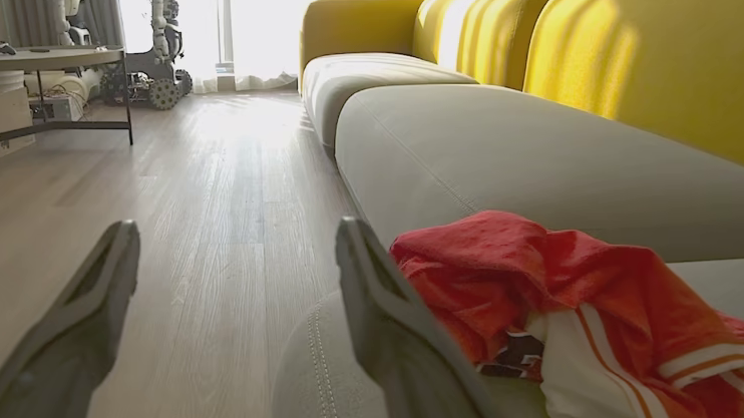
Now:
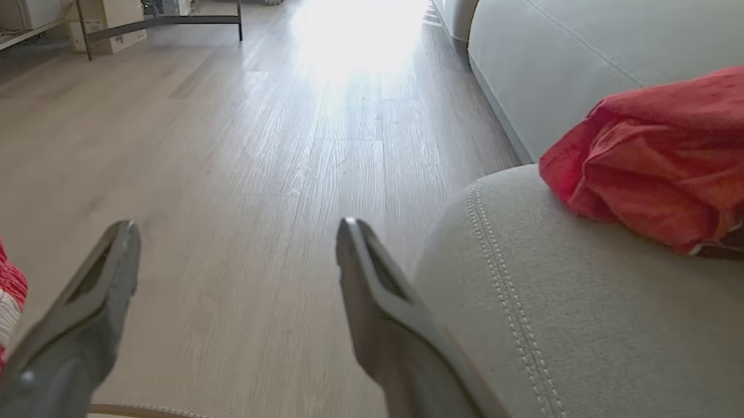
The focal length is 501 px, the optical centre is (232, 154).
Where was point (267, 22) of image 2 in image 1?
[158, 126]
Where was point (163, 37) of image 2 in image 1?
[53, 142]
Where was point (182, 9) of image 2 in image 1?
[74, 114]
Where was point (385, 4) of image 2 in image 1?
[266, 110]
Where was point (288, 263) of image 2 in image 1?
[171, 383]
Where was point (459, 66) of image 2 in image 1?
[330, 169]
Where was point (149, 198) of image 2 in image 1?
[27, 321]
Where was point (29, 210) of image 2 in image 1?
out of view
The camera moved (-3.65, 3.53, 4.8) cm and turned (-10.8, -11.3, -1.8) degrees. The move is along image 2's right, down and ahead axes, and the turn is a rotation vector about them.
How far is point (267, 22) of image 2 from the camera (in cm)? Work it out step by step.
Match in image 1: (158, 126)
Lens distortion: small
Corrected for the turn = (158, 126) rotated by (10.8, 11.3, 1.8) degrees = (259, 29)
Parallax in x = 259 - 267 = -8 px, too small to triangulate
Estimated depth ≈ 272.8 cm
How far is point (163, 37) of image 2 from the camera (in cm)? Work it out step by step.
Match in image 1: (53, 142)
Lens distortion: small
Corrected for the turn = (53, 142) rotated by (10.8, 11.3, 1.8) degrees = (158, 45)
Parallax in y = 45 - 37 = 8 px, too small to triangulate
Estimated depth ≈ 263.7 cm
